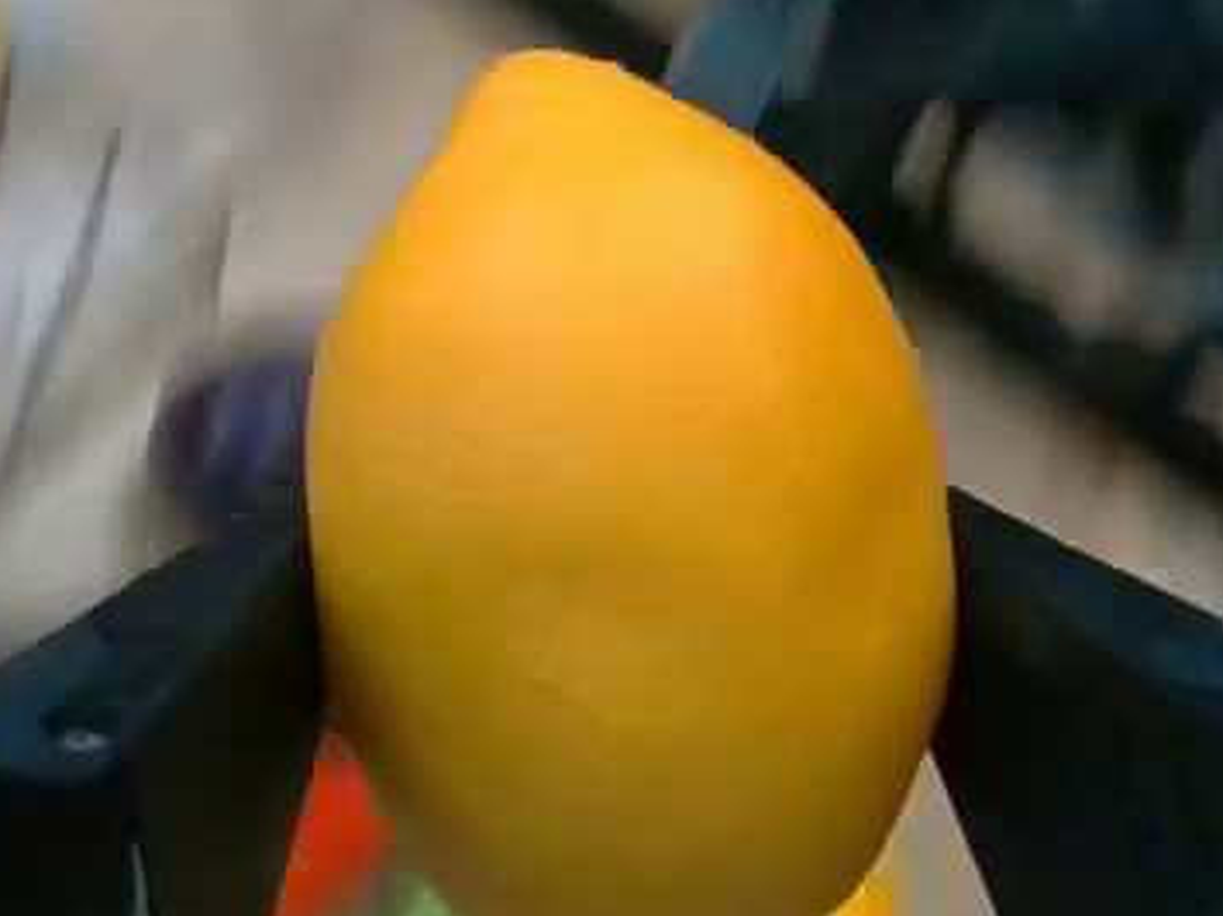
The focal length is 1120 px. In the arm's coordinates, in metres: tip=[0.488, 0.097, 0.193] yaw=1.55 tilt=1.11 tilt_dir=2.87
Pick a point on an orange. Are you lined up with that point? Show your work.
Orange: at (618, 507)
Spot straight below the gripper: (619, 538)
Error right in the image ~ -0.015 m
Error up in the image ~ -0.014 m (as if seen from straight overhead; perspective puts the point's pixel above the landing spot)
Image right, in the arm's axes = (cos(yaw), sin(yaw)) = (cos(1.55), sin(1.55)) = (0.021, 1.000)
Image up, in the arm's axes = (-sin(yaw), cos(yaw)) = (-1.000, 0.021)
Move = error right * image right + error up * image up = -0.015 * (0.021, 1.000) + (-0.014) * (-1.000, 0.021) = (0.014, -0.015) m
New position = tip + move = (0.488, 0.097) + (0.014, -0.015) = (0.502, 0.082) m
Distance to move = sqrt(0.014**2 + (-0.015)**2) = 0.021 m
Lined up (within 0.02 m)? 0.021 >= 0.02, so no
